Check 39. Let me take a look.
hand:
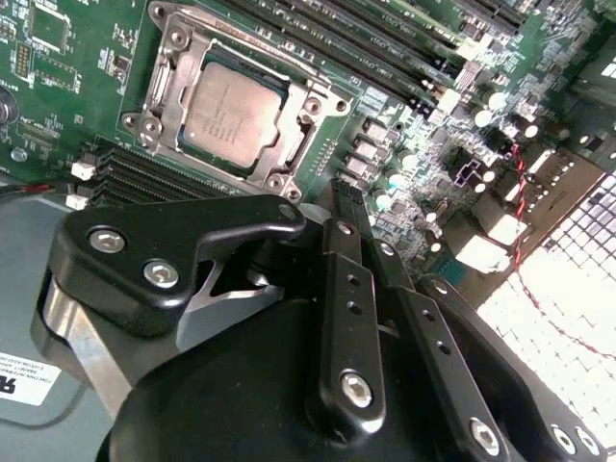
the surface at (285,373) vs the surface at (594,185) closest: the surface at (285,373)
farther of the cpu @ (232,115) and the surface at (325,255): the cpu @ (232,115)
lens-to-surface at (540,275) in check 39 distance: 0.18 metres
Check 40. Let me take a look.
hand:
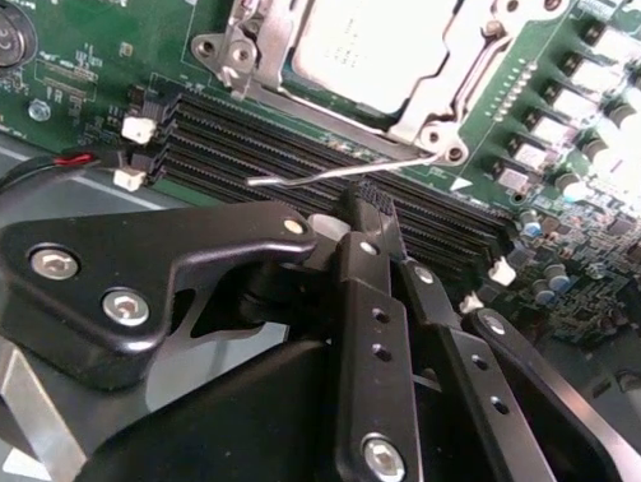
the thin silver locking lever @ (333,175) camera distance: 0.19 metres
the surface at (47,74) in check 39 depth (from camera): 0.19 metres
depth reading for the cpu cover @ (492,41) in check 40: 0.16 metres
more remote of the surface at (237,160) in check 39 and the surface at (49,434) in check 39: the surface at (237,160) in check 39
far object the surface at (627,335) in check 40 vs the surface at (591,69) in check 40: the surface at (627,335) in check 40
